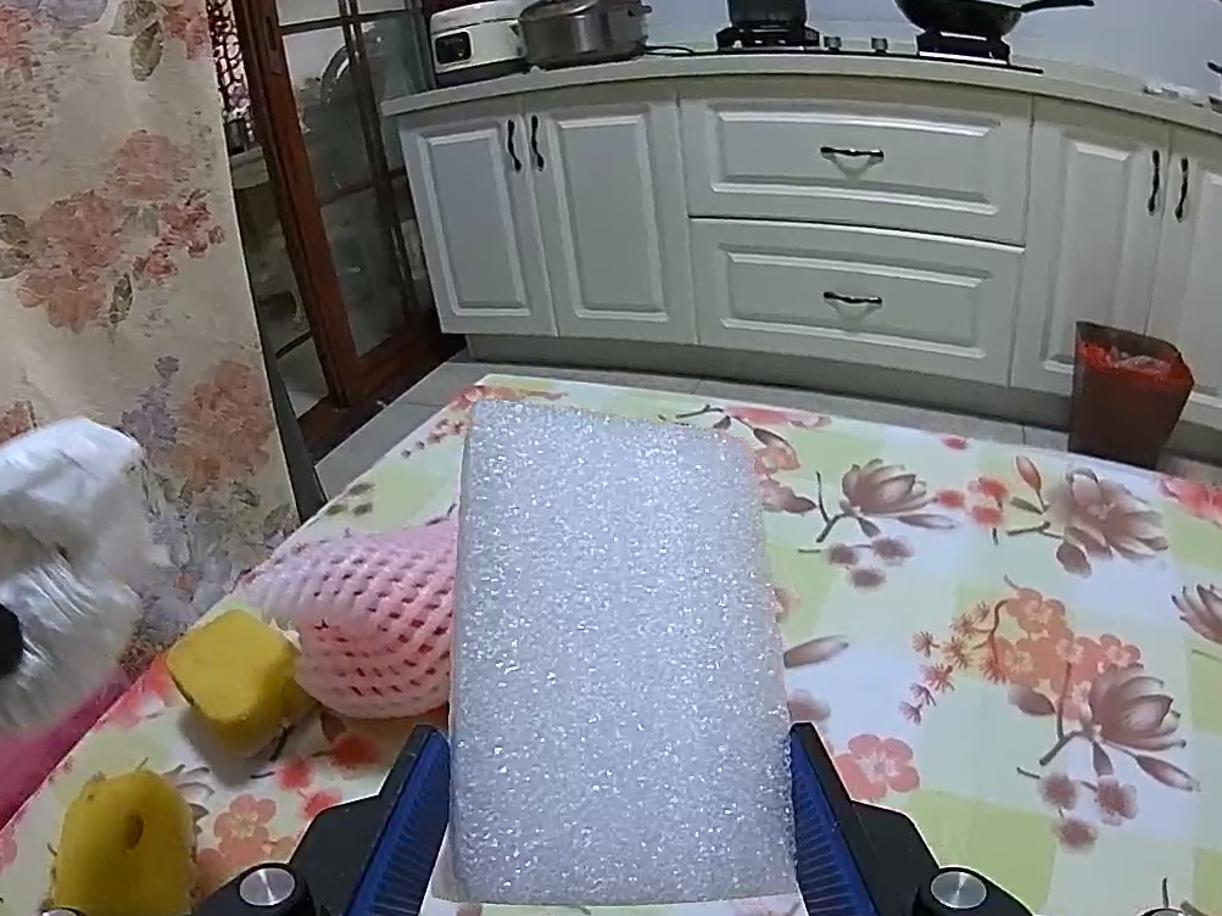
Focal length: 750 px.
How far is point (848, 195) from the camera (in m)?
1.362
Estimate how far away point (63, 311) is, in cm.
44.8
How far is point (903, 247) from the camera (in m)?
1.379
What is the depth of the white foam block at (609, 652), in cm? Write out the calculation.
Real size ≈ 5.1 cm
Opposite edges: (455, 652), (780, 652)
Size in the image = 780 − 455 = 325 px
Depth = focal length × real size / size in the image = 750 × 5.1 / 325 = 11.8 cm
